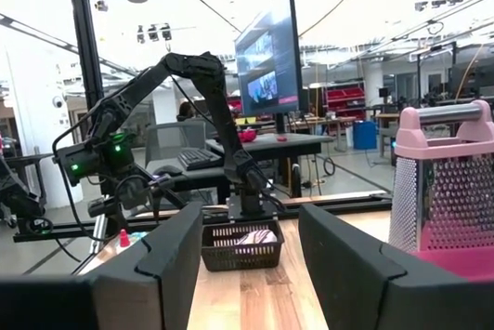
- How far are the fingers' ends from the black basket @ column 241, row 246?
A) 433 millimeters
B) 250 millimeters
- A
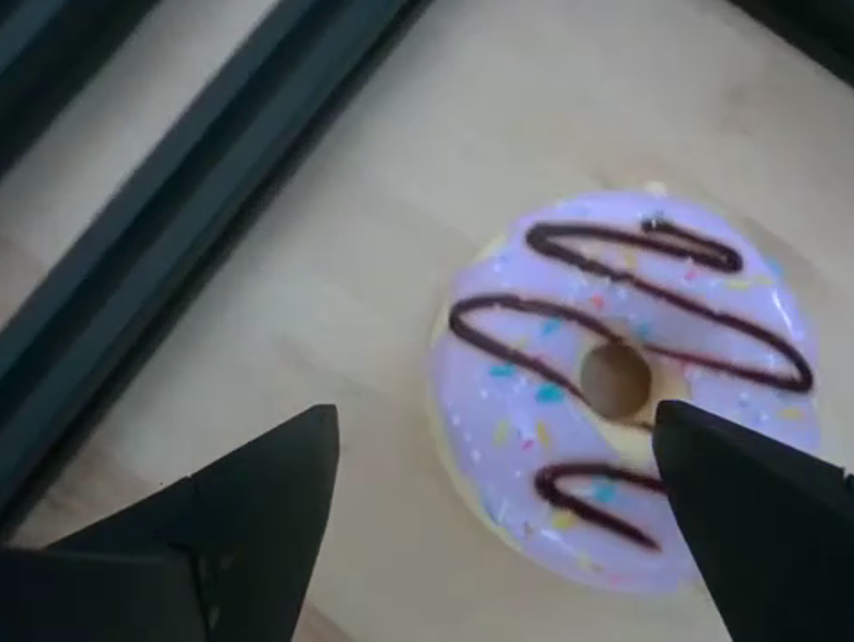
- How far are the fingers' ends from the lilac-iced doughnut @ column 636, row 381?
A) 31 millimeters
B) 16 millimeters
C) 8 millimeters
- A
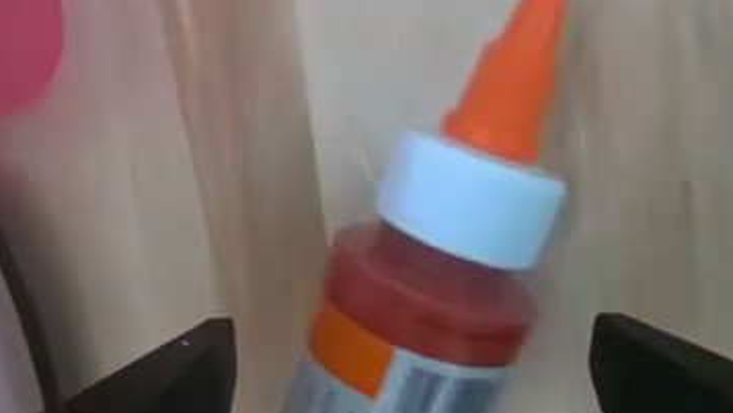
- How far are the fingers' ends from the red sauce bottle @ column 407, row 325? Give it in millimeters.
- 14 millimeters.
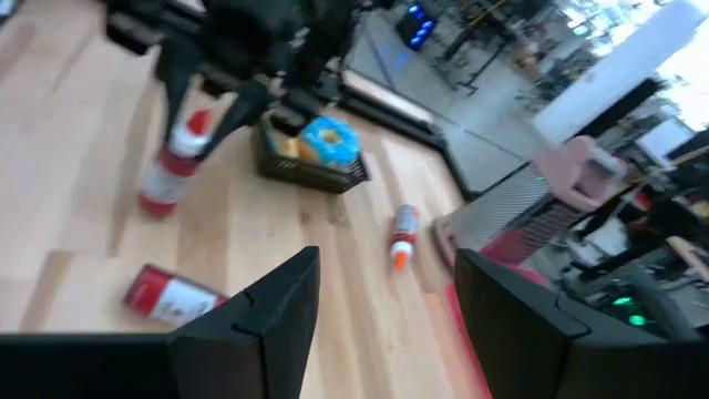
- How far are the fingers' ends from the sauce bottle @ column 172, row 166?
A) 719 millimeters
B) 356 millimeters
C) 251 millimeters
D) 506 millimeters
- C
